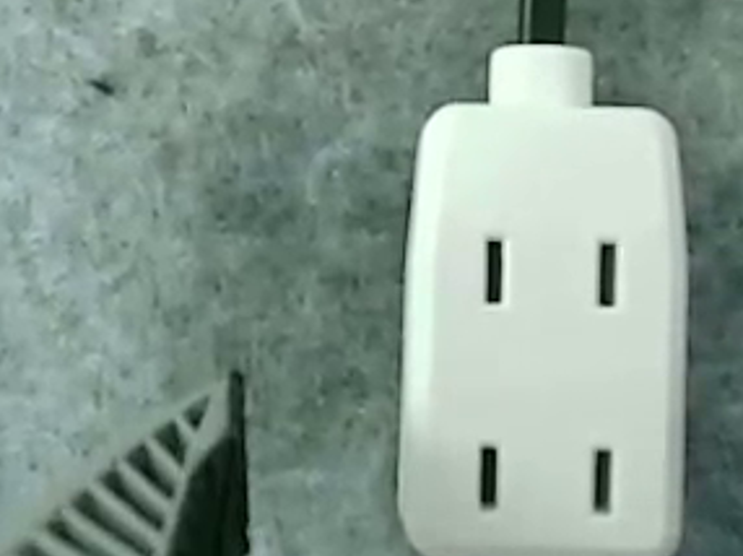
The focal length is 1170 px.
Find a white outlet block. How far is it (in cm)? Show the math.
Location: (544, 341)
Opposite edges: (403, 300), (686, 309)
Span in the image = √((686 − 403)² + (309 − 300)²) = 283 px
Real span ≈ 2.8 cm
Depth = focal length × real span / span in the image = 1170 × 2.8 / 283 = 11.6 cm
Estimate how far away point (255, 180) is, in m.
0.145
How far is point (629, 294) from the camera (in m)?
0.116
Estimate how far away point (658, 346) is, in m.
0.116
